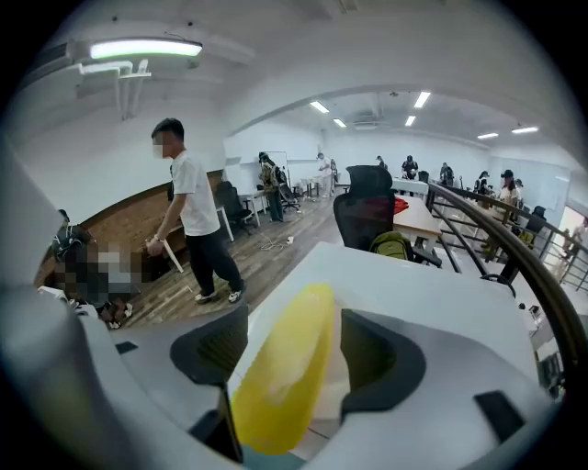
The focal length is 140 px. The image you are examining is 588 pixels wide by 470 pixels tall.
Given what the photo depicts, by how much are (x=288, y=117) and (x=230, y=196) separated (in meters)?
3.312

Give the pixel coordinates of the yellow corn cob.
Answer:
(285, 376)

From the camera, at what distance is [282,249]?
217.3 centimetres

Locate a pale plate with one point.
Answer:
(330, 386)

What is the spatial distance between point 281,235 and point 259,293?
1.323 meters

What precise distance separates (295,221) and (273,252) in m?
1.186

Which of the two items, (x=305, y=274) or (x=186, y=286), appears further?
(x=186, y=286)

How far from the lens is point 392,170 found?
4600 millimetres

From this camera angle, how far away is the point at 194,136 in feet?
6.323

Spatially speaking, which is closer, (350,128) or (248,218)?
(248,218)

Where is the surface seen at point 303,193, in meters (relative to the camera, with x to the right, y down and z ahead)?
(0.309, -1.685, 4.945)

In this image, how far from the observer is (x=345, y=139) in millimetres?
4864

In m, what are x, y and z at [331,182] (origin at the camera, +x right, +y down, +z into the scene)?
(1.226, -1.942, 4.462)

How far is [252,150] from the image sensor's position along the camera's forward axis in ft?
9.931

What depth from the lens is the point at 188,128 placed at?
70.35 inches

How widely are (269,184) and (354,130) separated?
15.204ft

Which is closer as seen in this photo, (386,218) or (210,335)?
(210,335)

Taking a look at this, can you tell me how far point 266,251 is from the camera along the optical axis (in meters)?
2.177

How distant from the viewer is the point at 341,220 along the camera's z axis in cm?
69.9
